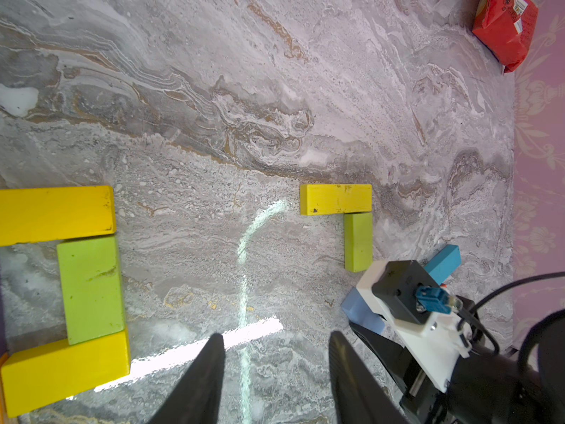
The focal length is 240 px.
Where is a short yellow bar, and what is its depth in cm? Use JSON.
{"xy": [335, 199], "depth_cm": 24.6}
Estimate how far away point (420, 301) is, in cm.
17.5
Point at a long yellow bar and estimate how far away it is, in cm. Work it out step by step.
Position in the image: (26, 218)
Edges: (25, 189), (28, 242)
Size in pixels = √((28 - 25)² + (242 - 189)²) = 53 px
True size ≈ 2.9 cm
Distance = focal length · true size / size in pixels = 240 · 2.9 / 53 = 13.1 cm
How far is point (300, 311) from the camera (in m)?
0.246
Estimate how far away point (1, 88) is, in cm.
14.1
